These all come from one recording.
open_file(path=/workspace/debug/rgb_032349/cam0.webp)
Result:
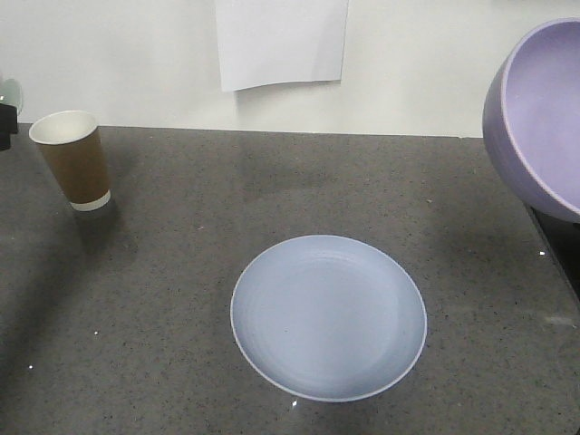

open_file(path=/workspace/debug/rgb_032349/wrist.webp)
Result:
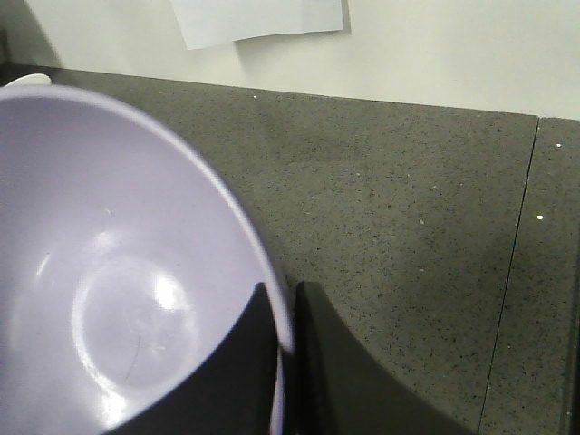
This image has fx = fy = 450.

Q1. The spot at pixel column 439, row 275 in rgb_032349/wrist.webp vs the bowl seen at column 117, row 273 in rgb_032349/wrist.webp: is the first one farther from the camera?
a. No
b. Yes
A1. b.

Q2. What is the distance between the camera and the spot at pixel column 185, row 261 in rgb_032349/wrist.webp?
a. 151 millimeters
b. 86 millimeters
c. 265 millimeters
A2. a.

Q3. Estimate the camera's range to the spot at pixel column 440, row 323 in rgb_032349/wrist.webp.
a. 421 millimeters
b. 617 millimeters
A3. a.

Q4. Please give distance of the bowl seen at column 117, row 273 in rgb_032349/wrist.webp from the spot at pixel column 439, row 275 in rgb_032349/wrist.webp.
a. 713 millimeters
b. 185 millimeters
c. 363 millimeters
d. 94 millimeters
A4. c.

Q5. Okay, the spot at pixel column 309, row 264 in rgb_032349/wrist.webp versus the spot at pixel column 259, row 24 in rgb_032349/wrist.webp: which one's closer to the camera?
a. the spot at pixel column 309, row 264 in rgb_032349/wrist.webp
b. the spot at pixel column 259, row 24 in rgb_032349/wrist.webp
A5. a.

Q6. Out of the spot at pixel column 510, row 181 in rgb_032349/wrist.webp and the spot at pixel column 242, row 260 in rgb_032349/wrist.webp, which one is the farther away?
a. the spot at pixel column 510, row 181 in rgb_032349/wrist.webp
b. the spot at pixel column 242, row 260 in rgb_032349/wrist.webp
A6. a.

